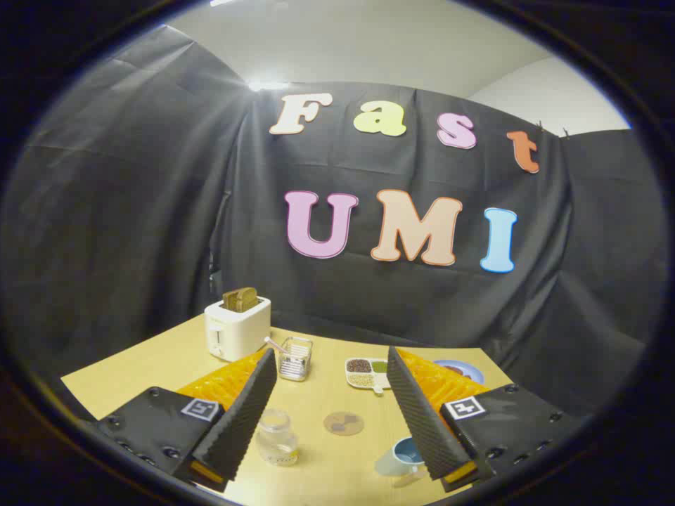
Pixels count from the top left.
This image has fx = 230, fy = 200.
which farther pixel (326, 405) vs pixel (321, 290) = pixel (321, 290)
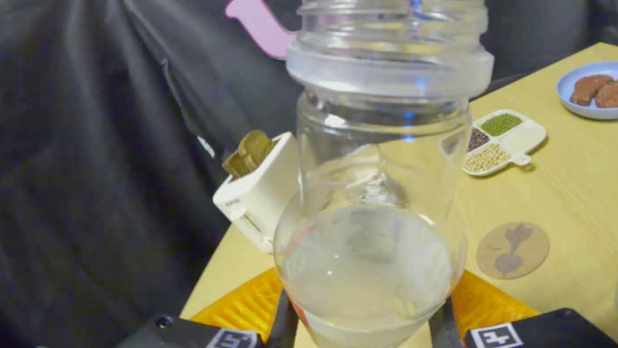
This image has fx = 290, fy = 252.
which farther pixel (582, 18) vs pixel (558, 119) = pixel (582, 18)
